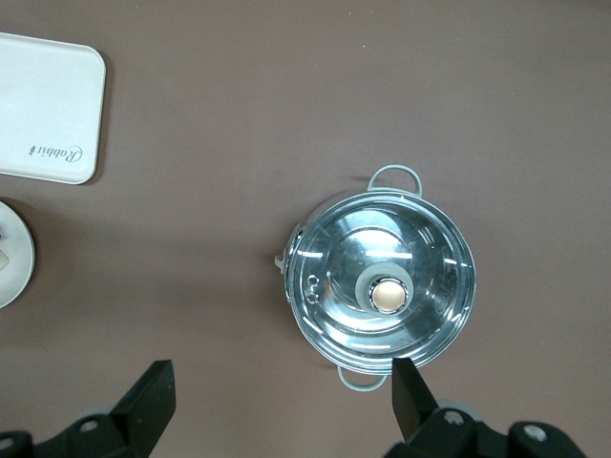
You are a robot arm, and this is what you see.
- sensor-to-spot at pixel x=308, y=409 distance (cm): 63.0
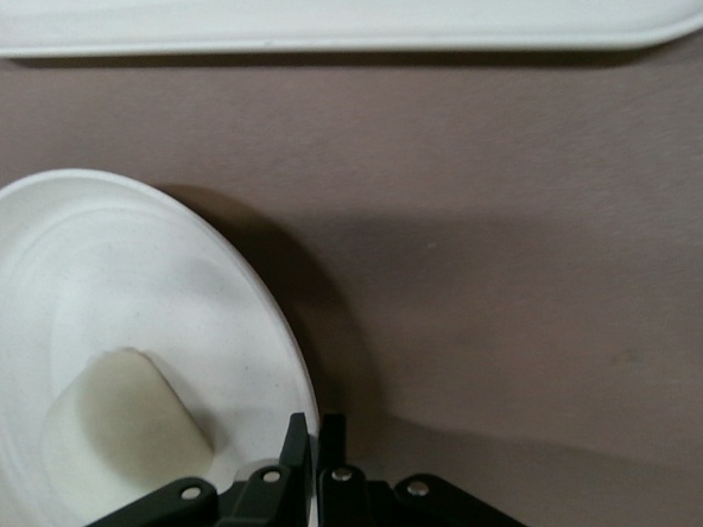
- sensor-to-spot at pixel x=55, y=341 distance (cm): 21.3
